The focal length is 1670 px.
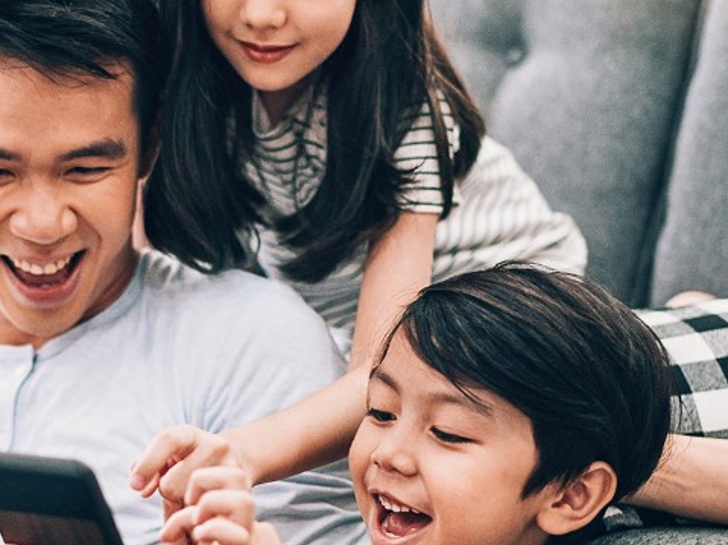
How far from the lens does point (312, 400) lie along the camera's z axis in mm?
1284

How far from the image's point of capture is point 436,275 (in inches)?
62.3

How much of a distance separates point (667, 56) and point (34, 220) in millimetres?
973

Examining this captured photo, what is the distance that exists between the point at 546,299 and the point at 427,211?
37cm

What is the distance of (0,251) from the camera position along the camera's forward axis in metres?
1.30

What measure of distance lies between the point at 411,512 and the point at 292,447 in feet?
0.46

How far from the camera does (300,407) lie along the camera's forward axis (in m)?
1.27

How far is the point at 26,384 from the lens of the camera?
52.8 inches

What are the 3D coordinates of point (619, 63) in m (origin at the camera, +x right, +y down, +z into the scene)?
(0.30, -0.24, 1.99)

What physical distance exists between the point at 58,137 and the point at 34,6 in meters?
0.10

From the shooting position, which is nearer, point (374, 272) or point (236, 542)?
point (236, 542)

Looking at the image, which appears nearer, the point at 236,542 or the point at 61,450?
the point at 236,542

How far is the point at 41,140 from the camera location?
4.15 feet

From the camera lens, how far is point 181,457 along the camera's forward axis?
1138mm

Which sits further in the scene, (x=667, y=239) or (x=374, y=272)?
(x=667, y=239)

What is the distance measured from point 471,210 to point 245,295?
1.02ft

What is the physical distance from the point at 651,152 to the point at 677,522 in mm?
795

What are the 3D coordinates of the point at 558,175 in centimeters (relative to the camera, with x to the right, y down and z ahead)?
(23, -11, 200)

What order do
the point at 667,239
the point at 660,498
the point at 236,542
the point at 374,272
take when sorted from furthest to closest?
1. the point at 667,239
2. the point at 374,272
3. the point at 660,498
4. the point at 236,542

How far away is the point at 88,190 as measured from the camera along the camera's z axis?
1292mm

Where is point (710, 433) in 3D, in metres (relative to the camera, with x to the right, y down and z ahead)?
(0.27, 0.13, 1.32)

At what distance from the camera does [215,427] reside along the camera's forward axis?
1338mm

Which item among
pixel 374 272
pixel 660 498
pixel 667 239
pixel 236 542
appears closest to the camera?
pixel 236 542
